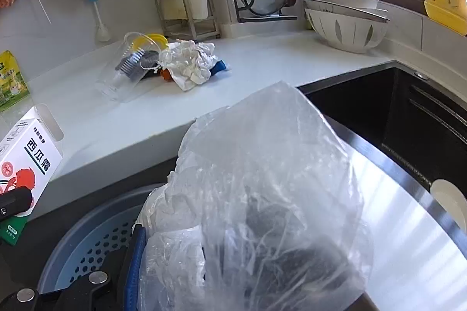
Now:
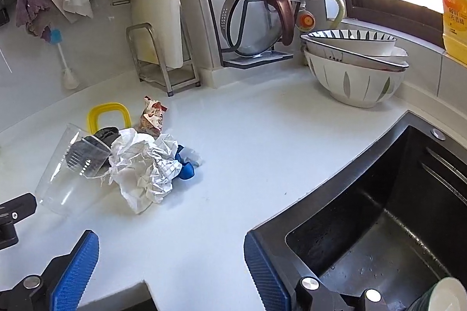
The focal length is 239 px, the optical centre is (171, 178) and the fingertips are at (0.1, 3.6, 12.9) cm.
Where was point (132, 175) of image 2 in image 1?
[180, 64]
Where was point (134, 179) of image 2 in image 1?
[180, 70]
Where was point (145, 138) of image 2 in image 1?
[190, 42]
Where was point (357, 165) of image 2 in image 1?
[347, 75]
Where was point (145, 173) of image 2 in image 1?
[190, 64]
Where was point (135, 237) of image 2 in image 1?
[183, 103]
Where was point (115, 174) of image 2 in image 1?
[167, 64]
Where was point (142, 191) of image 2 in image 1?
[187, 78]
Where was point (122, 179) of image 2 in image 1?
[172, 67]
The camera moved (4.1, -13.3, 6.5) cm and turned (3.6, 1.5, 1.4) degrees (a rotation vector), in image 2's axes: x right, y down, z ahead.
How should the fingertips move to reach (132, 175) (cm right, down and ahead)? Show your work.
Match in image 1: (180, 64)
Lens distortion: too large to triangulate
Estimated depth ≈ 24.1 cm
Right of the camera = (x - centre x) · depth / focal length = (132 - 171) · 24.1 / 239 = -3.9 cm
Down from the camera = (y - centre y) · depth / focal length = (175 - 178) · 24.1 / 239 = -0.3 cm
Offset = (right, down, depth) - fingertips = (-3.9, -0.3, 24.1) - (0.1, 3.6, 12.9) = (-4.0, -3.9, 11.2) cm
Between the fingers? no
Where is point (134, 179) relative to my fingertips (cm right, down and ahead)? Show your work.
Match in image 1: (180, 70)
Lens distortion: too large to triangulate
Estimated depth ≈ 24.4 cm
Right of the camera = (x - centre x) · depth / focal length = (134 - 171) · 24.4 / 239 = -3.8 cm
Down from the camera = (y - centre y) · depth / focal length = (179 - 178) · 24.4 / 239 = 0.1 cm
Offset = (right, down, depth) - fingertips = (-3.8, 0.1, 24.4) - (0.1, 3.6, 12.9) = (-3.9, -3.5, 11.5) cm
Between the fingers? no
